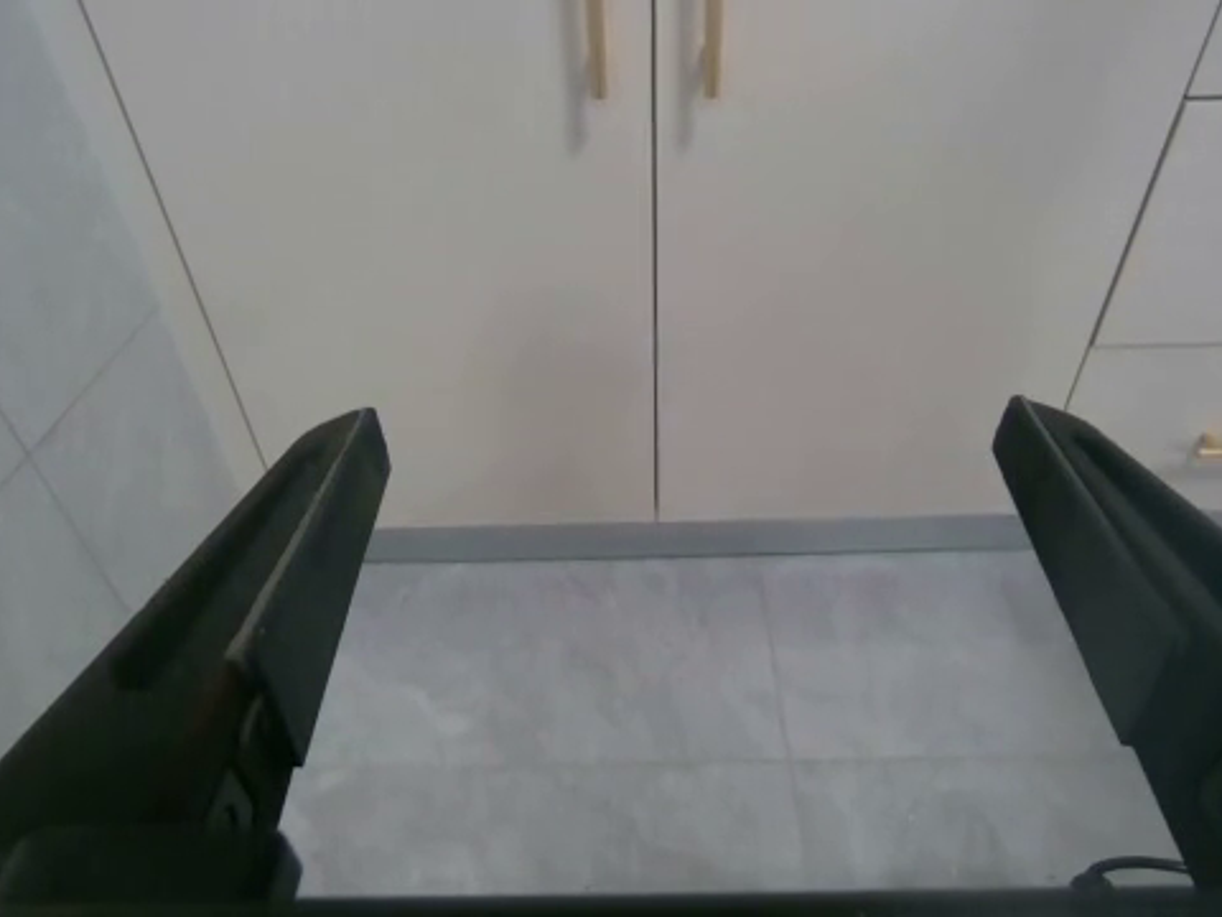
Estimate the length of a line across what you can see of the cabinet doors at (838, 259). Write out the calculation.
Actual size ≈ 39.8 cm
Edges: (658, 259), (1113, 259)
Size in the image = 1113 - 658 = 455 px
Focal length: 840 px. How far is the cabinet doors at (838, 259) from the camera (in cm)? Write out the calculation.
Depth = focal length · actual size / size in the image = 840 · 39.8 / 455 = 73.5 cm
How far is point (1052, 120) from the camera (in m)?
0.641
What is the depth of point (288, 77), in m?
0.615
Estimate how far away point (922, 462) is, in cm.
87.7
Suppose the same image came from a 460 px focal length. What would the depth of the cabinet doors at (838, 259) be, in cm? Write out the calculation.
Depth = focal length · actual size / size in the image = 460 · 39.8 / 455 = 40.2 cm
